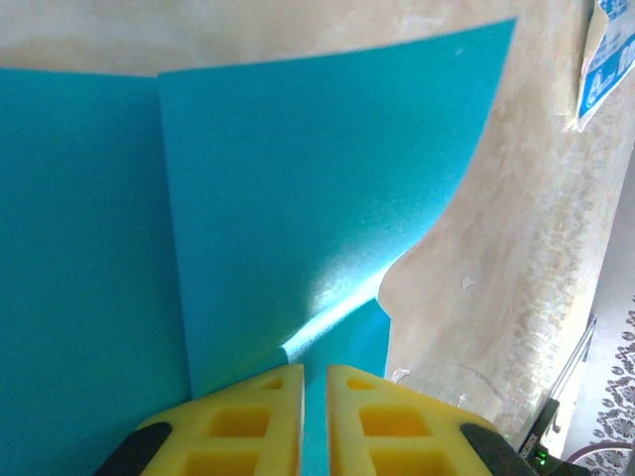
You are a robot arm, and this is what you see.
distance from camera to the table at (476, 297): 179 millimetres
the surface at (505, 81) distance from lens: 146 millimetres
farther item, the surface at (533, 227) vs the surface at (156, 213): the surface at (533, 227)
